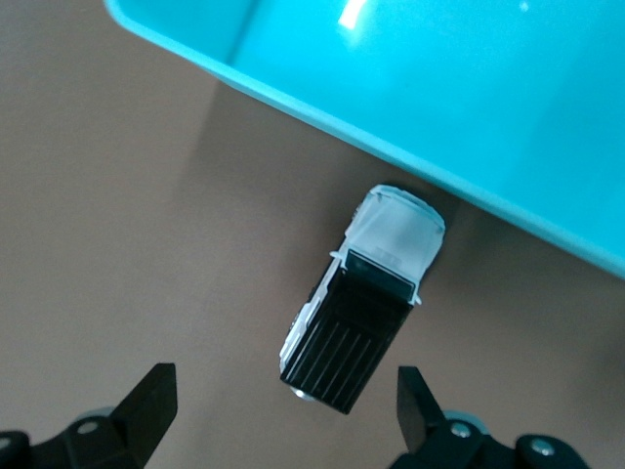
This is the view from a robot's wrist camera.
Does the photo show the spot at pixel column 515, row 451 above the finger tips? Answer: no
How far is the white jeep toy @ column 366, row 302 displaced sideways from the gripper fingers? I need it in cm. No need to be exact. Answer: 4 right
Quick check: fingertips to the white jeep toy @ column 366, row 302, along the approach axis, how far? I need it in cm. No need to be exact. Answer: 4
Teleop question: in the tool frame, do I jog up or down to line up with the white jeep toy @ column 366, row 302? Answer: up
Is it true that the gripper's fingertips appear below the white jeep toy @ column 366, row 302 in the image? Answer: yes
